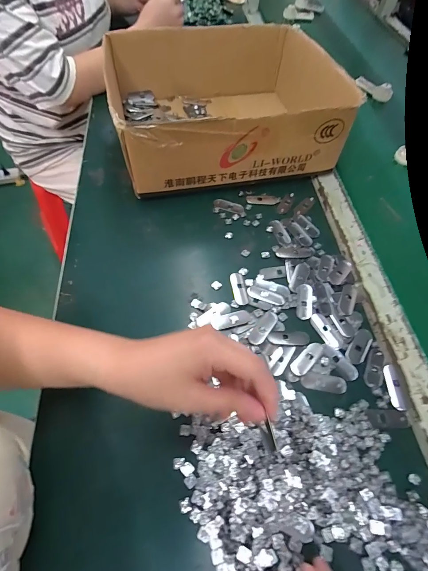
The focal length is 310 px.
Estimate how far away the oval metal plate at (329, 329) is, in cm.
38.7
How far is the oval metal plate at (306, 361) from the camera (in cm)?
36.3
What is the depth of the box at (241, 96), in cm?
52.8
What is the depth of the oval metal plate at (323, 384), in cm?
34.9
